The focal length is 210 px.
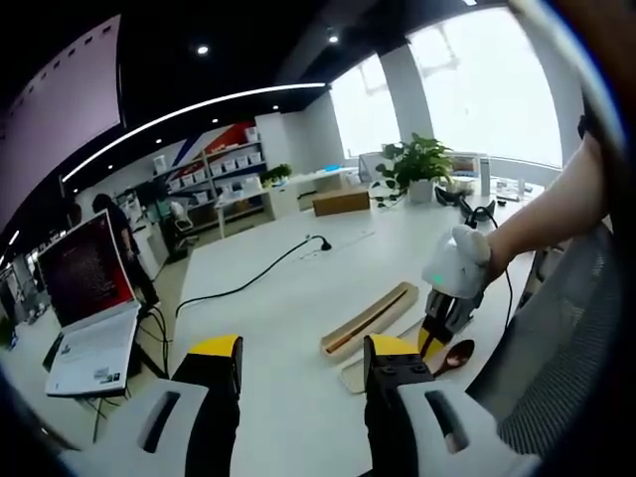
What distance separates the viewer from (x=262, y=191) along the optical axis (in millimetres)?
3216

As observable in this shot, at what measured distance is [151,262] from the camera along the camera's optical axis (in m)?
2.999

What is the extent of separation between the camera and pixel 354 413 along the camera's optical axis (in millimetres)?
218

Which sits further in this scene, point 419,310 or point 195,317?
point 195,317

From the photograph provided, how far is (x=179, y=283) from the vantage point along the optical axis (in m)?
2.702

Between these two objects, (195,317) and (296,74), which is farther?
(296,74)

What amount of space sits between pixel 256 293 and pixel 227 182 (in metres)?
5.536

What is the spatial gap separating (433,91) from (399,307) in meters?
3.232

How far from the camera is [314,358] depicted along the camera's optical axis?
1.094 ft

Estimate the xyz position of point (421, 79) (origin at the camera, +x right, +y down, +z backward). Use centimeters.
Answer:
(161.5, -238.2, -208.7)

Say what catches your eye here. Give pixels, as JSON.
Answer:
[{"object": "windows", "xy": [467, 89]}]

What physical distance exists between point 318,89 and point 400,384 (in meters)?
6.054

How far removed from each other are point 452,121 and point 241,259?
3.066 metres

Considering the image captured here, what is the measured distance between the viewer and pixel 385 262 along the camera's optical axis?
57.5 centimetres

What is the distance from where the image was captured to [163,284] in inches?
109.42

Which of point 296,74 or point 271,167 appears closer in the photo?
point 296,74

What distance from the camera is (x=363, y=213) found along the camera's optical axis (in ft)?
3.393

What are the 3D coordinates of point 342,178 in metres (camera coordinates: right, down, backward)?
(0.507, -1.069, -3.424)
